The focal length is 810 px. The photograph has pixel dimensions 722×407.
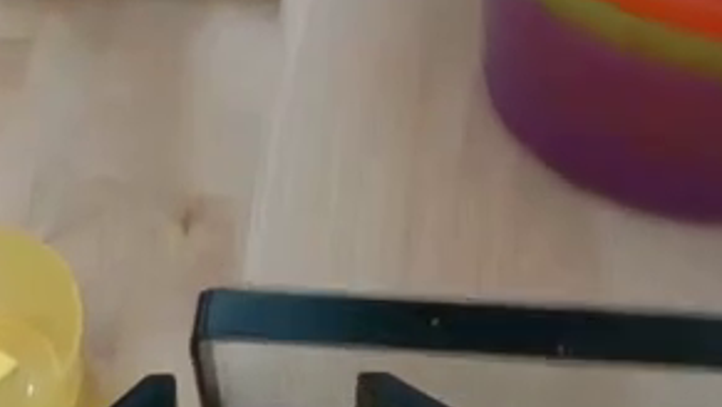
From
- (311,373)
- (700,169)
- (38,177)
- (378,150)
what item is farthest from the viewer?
(38,177)

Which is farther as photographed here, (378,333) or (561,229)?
(561,229)

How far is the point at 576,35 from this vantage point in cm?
17.5

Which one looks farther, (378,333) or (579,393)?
(579,393)

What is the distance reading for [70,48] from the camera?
48.2 centimetres

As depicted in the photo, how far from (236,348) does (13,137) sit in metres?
0.331

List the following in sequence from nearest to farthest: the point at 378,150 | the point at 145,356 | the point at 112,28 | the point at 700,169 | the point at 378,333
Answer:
the point at 378,333 → the point at 700,169 → the point at 378,150 → the point at 145,356 → the point at 112,28

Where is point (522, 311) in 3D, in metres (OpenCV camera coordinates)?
(0.027, 0.019, 0.144)

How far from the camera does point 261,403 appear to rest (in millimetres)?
160

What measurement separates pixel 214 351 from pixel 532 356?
5.4cm

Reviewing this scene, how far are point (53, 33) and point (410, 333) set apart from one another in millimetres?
427

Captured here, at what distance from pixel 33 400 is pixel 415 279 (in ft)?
0.668

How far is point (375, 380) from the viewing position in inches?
4.09

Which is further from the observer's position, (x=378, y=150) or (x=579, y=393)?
(x=378, y=150)

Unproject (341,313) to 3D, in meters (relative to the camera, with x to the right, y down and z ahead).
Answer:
(-0.004, 0.019, 0.140)

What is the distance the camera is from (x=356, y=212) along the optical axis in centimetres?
20.0

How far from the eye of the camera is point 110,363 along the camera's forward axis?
331 millimetres

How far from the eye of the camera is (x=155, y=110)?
445 mm

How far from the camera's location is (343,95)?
0.229 m

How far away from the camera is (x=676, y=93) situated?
0.170 meters

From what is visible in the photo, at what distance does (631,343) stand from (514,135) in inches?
3.38

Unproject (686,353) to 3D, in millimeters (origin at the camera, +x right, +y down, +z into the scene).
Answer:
(51, 25, 141)

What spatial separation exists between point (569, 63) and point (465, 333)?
0.070 m
